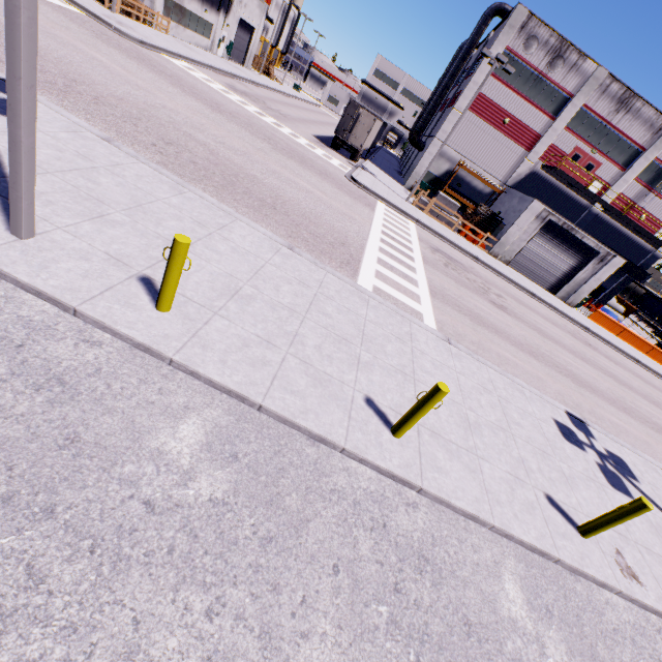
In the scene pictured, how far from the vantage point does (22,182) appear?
4059 millimetres

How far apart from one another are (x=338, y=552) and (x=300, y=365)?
2.64 metres

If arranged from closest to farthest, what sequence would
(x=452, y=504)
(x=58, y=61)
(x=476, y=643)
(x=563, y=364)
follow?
(x=476, y=643) → (x=452, y=504) → (x=58, y=61) → (x=563, y=364)

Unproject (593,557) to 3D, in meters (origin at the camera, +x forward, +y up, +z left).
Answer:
(5.49, -3.75, -4.35)

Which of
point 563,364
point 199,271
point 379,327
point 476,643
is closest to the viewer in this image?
point 476,643

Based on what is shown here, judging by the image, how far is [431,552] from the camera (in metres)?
4.22

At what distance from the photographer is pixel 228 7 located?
36.8 meters

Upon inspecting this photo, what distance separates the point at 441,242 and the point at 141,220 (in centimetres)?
1937

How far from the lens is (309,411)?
15.7ft

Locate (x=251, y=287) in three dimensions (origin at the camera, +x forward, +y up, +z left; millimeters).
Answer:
(6402, 850, 1531)

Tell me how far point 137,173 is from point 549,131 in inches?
1354

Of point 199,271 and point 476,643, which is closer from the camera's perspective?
point 476,643

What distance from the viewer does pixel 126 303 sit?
457cm

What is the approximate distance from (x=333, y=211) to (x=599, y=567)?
13.4 metres

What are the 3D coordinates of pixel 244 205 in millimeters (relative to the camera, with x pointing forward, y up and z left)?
(9953, 3779, 2597)

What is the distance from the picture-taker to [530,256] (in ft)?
88.7

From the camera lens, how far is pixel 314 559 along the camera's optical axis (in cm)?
348

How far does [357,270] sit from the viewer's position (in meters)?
10.6

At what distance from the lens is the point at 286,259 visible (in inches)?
316

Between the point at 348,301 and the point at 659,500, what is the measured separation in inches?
370

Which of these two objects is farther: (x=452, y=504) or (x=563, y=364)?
(x=563, y=364)

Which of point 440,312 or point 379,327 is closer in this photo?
point 379,327

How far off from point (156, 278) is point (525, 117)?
116 feet
